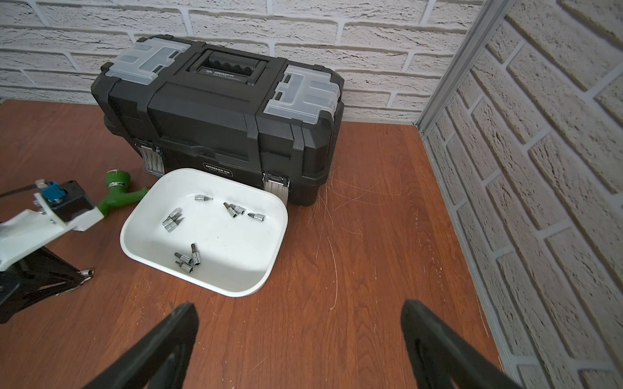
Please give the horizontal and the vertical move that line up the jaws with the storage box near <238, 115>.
left by 93 mm and up by 37 mm
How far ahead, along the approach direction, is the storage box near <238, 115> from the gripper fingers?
269 mm
